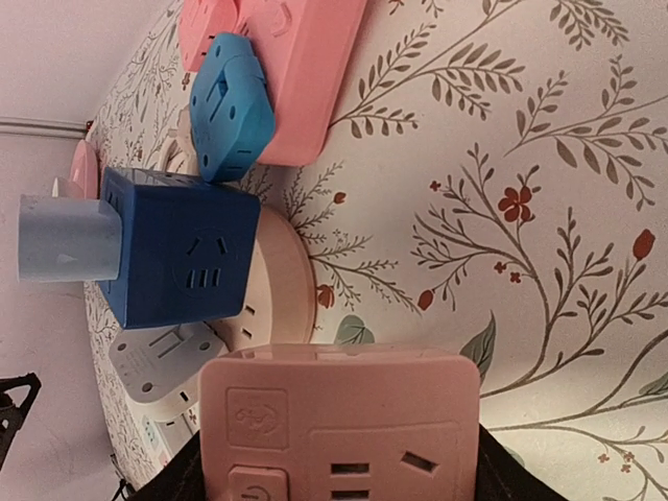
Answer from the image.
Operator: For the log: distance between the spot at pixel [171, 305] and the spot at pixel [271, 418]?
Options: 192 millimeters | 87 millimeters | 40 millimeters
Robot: 87 millimeters
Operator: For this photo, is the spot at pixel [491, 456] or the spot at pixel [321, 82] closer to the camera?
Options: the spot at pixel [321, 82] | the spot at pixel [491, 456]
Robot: the spot at pixel [491, 456]
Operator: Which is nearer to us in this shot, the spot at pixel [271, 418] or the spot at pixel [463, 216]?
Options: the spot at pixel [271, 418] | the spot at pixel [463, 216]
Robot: the spot at pixel [271, 418]
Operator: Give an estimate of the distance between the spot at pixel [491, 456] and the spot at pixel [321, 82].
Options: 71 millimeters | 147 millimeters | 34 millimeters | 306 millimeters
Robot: 147 millimeters
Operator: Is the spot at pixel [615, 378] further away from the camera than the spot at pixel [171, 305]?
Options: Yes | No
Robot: No
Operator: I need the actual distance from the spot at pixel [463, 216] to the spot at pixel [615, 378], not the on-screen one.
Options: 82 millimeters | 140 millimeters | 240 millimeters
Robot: 82 millimeters
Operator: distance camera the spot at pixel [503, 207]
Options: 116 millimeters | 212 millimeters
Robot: 116 millimeters
